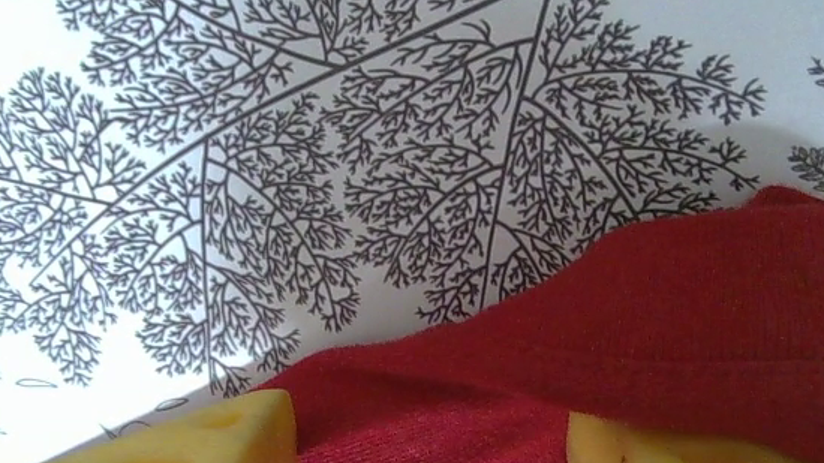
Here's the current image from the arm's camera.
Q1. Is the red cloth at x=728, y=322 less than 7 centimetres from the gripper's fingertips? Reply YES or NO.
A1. YES

